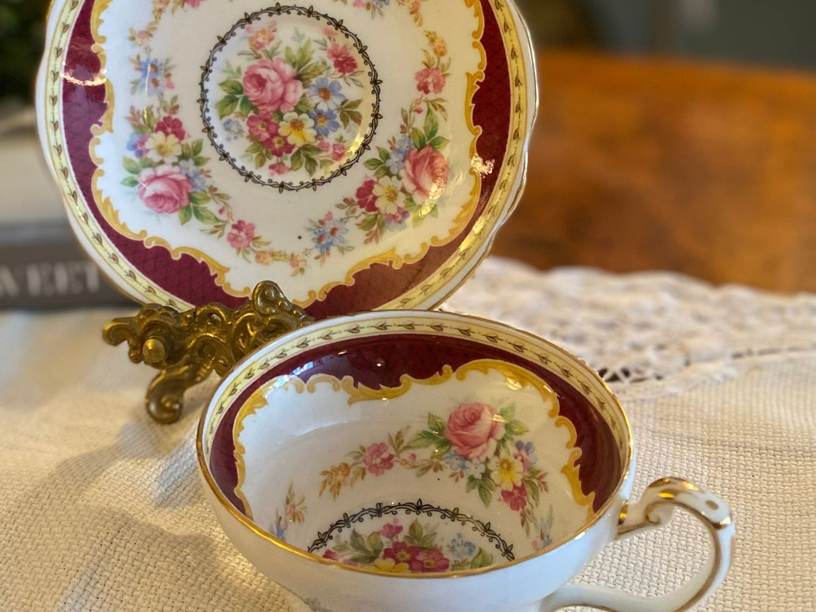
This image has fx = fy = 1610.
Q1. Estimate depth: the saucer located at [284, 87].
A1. Looks like 43.4 cm.

